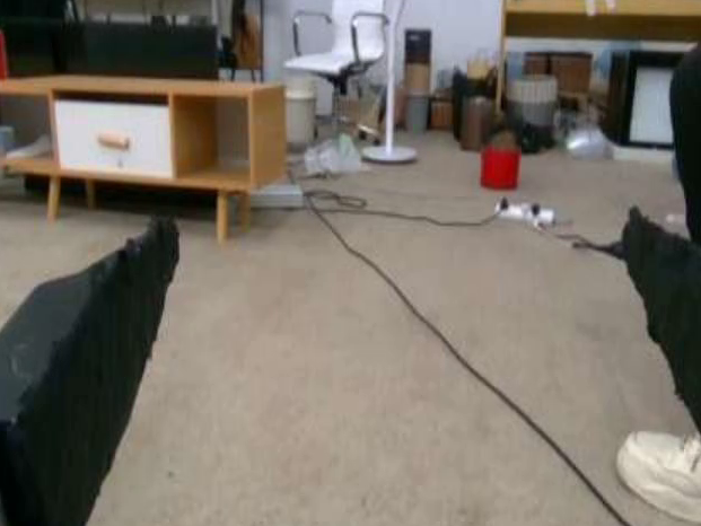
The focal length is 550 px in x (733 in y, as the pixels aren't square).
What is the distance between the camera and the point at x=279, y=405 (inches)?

about 41.6 in

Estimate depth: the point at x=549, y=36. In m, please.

about 3.874 m

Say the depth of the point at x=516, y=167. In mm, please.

about 2629 mm

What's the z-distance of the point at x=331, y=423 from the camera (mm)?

about 1009 mm

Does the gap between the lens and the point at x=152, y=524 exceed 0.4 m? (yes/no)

yes

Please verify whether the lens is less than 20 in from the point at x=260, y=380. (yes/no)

no

